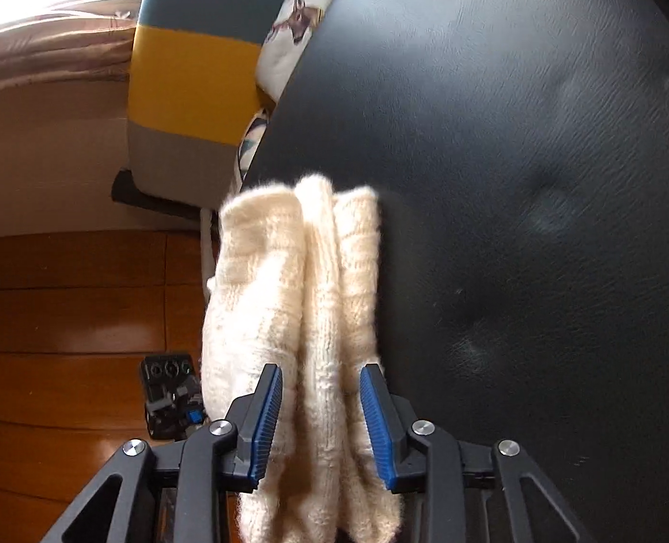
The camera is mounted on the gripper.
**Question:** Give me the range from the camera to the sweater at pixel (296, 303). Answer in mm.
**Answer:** Maybe 134 millimeters.

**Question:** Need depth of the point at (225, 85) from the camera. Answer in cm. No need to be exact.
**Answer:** 72 centimeters from the camera.

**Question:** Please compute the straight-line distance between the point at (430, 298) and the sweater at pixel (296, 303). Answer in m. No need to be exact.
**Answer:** Just about 0.06 meters.

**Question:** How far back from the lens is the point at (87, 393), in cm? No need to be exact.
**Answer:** About 89 centimeters.

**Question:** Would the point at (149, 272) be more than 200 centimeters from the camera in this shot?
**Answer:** No

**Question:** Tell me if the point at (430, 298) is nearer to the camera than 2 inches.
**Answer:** No

